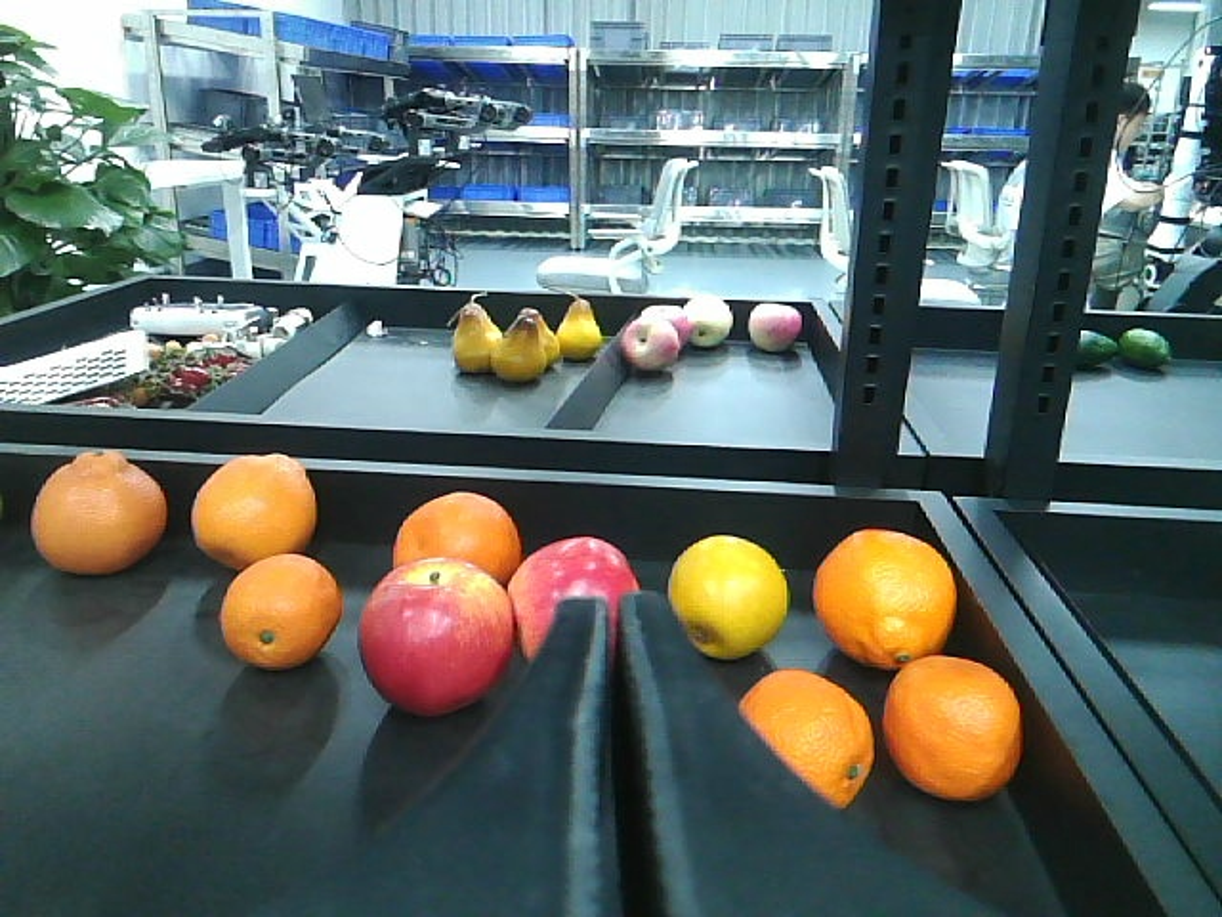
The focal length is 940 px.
- Does a 2 in opening suffice to grasp the red apple at (434, 639) across its width? True or false?
- false
